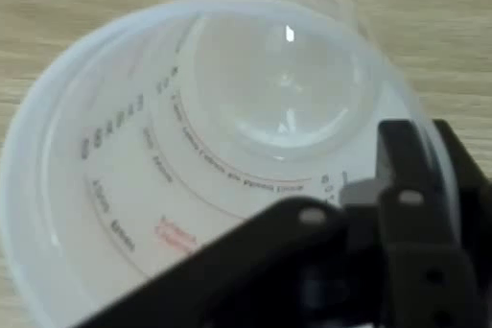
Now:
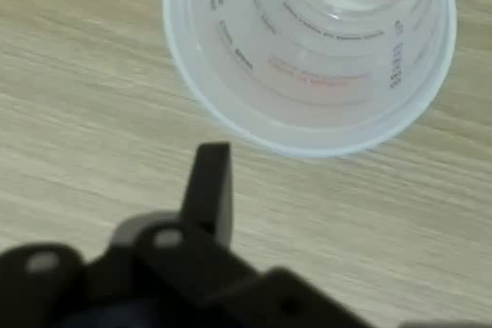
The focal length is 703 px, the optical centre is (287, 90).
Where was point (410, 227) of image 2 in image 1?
out of view
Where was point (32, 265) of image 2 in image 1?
on the gripper
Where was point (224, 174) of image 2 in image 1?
on the gripper
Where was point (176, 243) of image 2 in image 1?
on the gripper
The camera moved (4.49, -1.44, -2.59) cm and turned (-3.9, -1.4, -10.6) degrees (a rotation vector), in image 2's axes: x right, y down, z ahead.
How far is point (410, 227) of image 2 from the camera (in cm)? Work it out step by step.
In image 1: out of view, so can't triangulate
Depth by eye ≈ 36.4 cm
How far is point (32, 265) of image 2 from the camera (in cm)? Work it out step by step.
In image 1: it moves with the camera, so can't triangulate
Depth by eye ≈ 10.4 cm
